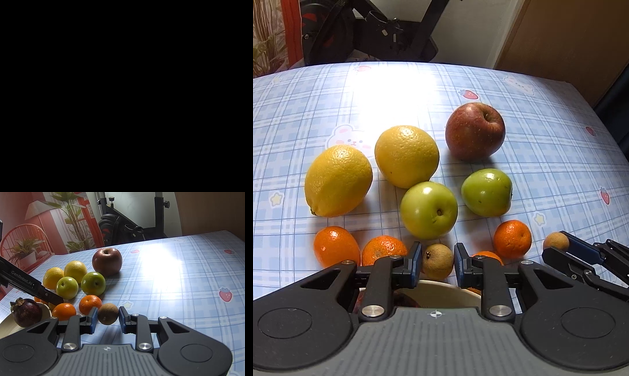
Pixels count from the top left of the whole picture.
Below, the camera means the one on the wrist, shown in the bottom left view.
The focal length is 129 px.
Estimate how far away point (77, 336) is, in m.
0.067
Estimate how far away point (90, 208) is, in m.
1.097
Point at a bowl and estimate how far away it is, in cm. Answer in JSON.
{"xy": [5, 327], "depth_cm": 21.7}
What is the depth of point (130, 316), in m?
0.105
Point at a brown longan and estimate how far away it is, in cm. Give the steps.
Location: (108, 314)
Edges: (108, 303), (108, 325)
Span in pixels = 325 − 303 = 22 px
Real span ≈ 2.4 cm
Distance = focal length × real span ÷ span in pixels = 129 × 2.4 ÷ 22 = 14.1 cm
